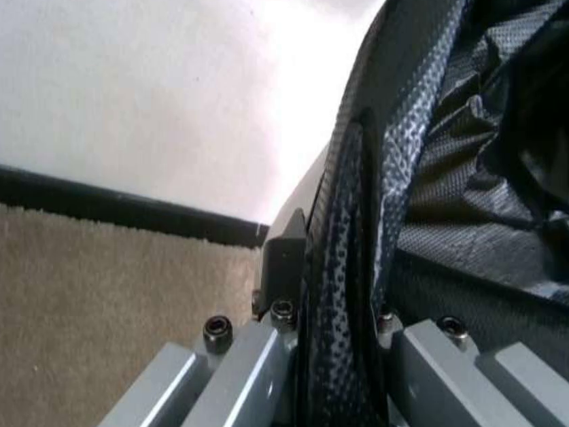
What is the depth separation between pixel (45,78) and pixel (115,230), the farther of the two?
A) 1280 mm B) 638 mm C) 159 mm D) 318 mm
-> C) 159 mm
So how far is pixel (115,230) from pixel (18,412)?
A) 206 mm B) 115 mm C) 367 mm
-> A) 206 mm
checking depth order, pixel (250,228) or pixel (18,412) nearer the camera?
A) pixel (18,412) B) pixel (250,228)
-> A) pixel (18,412)
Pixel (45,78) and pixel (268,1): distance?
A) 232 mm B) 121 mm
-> A) 232 mm
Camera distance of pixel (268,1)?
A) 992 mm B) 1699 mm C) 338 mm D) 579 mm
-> C) 338 mm
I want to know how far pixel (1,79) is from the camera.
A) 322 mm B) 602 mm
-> A) 322 mm
